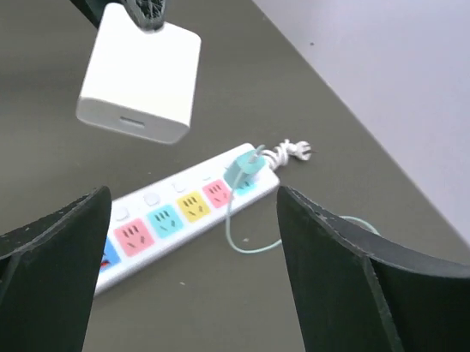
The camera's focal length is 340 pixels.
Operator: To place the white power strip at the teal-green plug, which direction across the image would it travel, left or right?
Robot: right
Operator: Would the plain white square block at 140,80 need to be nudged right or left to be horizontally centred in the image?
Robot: right
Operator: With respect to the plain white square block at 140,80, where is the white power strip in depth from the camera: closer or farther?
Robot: farther
